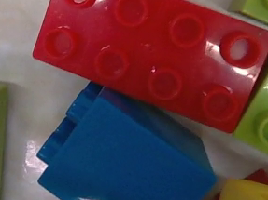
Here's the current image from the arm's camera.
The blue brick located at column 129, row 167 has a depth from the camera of 4 in.
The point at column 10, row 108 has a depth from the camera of 5 in.
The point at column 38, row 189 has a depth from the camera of 5 in.
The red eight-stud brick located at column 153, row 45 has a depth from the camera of 4 in.
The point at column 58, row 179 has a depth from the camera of 4 in.
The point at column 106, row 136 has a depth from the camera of 4 in.
